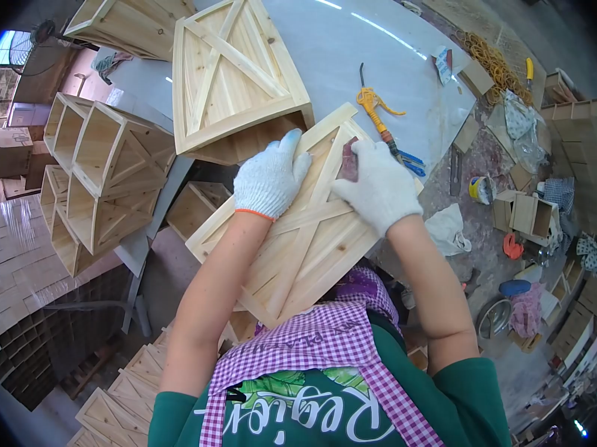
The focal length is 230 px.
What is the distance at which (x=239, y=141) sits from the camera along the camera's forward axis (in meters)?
0.548

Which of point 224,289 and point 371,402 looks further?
point 224,289

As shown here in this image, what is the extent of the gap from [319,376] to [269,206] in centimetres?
23.2

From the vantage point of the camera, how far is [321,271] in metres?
0.382

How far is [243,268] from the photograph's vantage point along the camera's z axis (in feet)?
1.075

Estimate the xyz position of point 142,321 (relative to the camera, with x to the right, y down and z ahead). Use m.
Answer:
(-1.424, 0.881, 1.586)

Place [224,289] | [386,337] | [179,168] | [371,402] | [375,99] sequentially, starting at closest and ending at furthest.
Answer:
1. [371,402]
2. [386,337]
3. [224,289]
4. [375,99]
5. [179,168]

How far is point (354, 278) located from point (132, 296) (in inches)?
72.18

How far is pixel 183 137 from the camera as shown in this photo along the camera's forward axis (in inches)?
13.44

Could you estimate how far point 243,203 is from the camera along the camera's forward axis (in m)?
0.331

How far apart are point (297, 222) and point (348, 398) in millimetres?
269

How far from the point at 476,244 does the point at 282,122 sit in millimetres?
676

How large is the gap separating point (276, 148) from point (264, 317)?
0.291 meters

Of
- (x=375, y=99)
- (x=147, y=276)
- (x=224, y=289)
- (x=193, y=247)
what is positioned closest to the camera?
(x=224, y=289)

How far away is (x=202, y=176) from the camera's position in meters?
1.311

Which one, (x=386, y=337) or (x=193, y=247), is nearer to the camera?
(x=386, y=337)

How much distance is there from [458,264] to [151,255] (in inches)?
72.56

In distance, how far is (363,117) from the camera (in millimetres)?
518

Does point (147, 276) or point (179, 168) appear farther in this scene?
point (147, 276)

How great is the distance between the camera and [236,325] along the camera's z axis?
42.64 inches

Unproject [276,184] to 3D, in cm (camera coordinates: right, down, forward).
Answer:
(-3.1, -5.5, 32.1)

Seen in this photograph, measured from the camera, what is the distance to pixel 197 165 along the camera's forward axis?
3.827 feet

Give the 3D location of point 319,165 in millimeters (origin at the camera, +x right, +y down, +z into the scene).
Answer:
(33, -94, 360)
